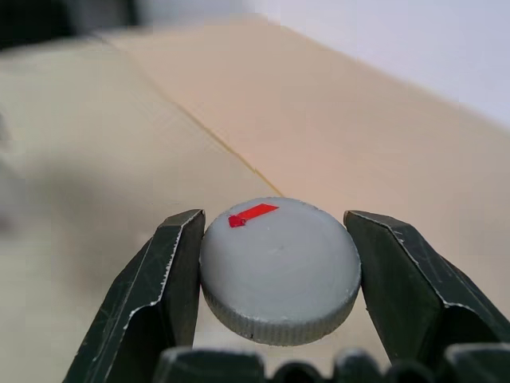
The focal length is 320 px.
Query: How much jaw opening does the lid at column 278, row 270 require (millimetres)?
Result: 43 millimetres
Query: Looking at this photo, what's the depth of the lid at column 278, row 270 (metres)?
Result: 0.081 metres
